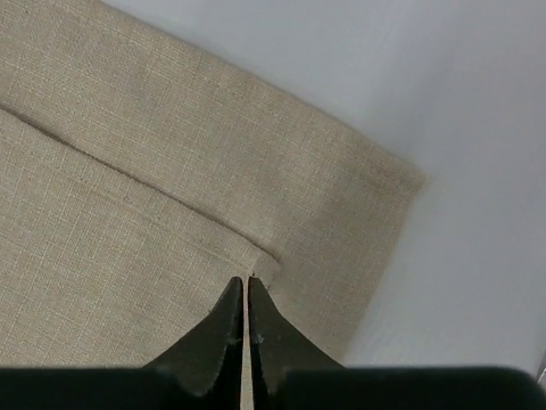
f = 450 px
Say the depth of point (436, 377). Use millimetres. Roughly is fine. 33 mm
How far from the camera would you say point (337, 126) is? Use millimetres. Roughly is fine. 166 mm
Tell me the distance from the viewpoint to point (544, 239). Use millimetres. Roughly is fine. 177 mm
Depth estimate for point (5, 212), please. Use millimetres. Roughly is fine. 164 mm
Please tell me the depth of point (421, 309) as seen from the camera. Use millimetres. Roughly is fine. 178 mm
